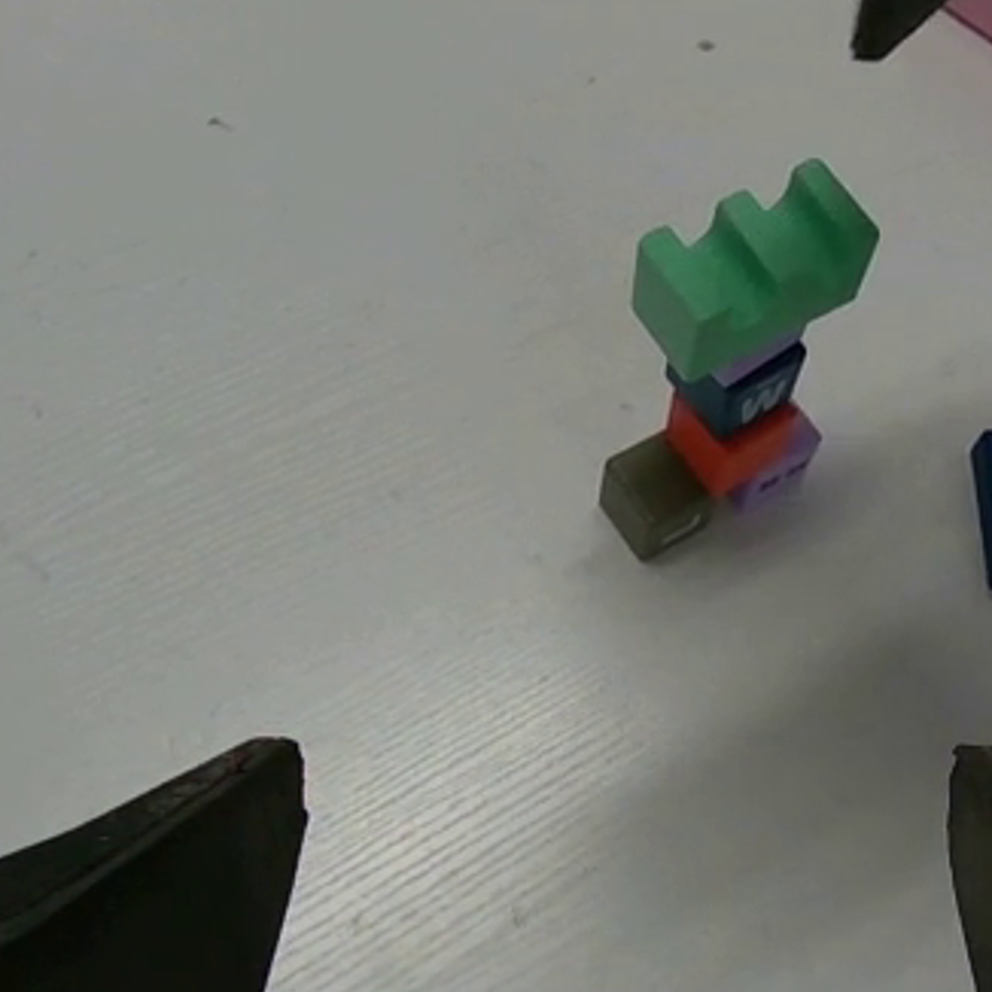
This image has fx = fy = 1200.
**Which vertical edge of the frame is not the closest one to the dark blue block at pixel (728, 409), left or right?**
left

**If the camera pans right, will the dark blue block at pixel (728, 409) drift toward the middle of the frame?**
yes

